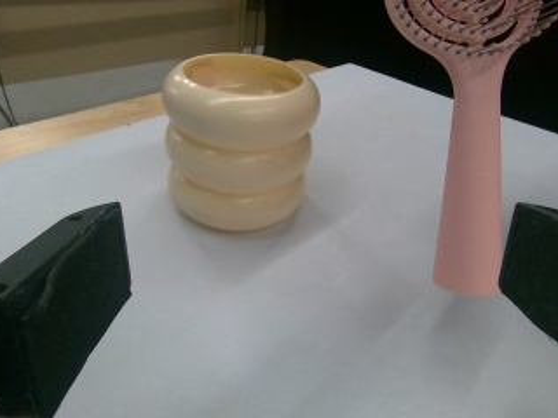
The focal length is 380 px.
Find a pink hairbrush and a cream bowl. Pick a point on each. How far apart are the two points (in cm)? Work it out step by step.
Pink hairbrush: at (462, 46), depth ≈ 16.9 cm
Cream bowl: at (241, 100), depth ≈ 21.3 cm
Difference across the image ≈ 10.4 cm
Depth difference = 21.3 − 16.9 = 4.4 cm
Straight-line distance = √(difference across the image² + depth difference²) = √(10.4² + 4.4²) = 11.3 cm
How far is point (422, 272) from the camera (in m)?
0.259
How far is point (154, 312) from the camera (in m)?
0.213
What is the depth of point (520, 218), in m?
0.088
